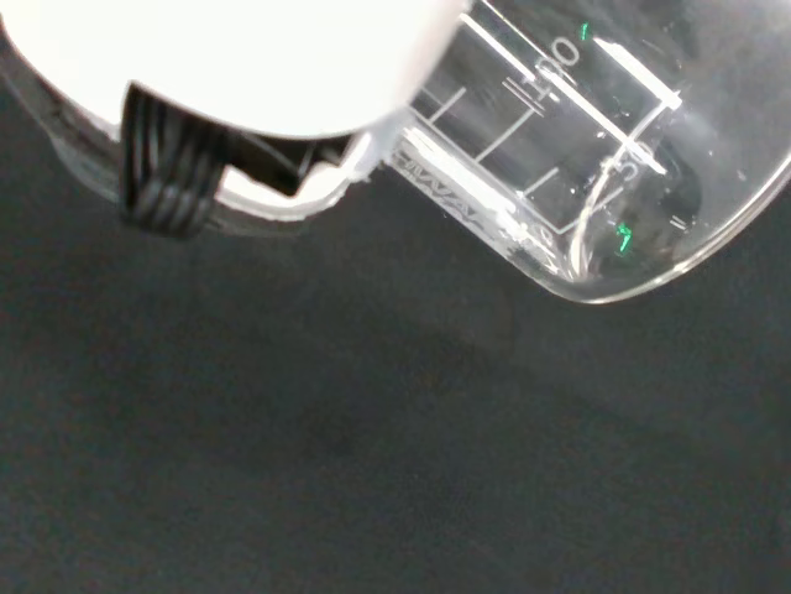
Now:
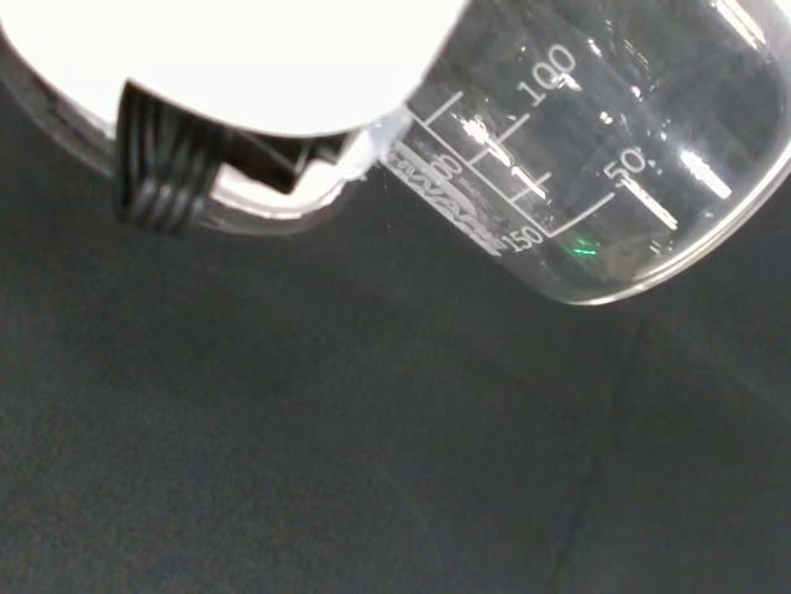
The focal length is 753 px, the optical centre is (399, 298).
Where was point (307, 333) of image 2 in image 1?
[369, 383]
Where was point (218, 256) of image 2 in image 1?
[259, 306]
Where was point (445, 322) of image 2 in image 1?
[538, 361]
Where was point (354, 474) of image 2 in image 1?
[446, 551]
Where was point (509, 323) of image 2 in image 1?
[622, 358]
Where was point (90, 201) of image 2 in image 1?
[118, 259]
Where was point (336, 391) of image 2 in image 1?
[412, 450]
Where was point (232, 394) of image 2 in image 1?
[288, 458]
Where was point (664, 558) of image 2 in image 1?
out of view
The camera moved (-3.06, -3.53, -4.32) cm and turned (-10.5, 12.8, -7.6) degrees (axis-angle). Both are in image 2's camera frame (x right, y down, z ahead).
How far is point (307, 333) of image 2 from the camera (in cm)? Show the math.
In image 1: (369, 383)
Lens distortion: small
Without the rotation = (369, 383) rotated by (10.5, -12.8, 7.6) degrees = (194, 229)
Parallax in x = 194 - 307 = -113 px
Pixels from centre = 194 - 399 = -205 px
Depth = (focal length * move right - pixels from centre * move ahead) / parallax = (753 * (-3.06) - (-205) * (-4.32)) / (-113) = (-2304.18 - 885.6) / (-113) = -3189.78 / (-113) = 28.2 cm
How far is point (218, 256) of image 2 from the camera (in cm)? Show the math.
In image 1: (259, 306)
Lens distortion: small
Without the rotation = (259, 306) rotated by (10.5, -12.8, 7.6) degrees = (80, 130)
Parallax in x = 80 - 218 = -138 px
Pixels from centre = 80 - 399 = -319 px
Depth = (focal length * move right - pixels from centre * move ahead) / parallax = (753 * (-3.06) - (-319) * (-4.32)) / (-138) = (-2304.18 - 1378.08) / (-138) = -3682.26 / (-138) = 26.7 cm
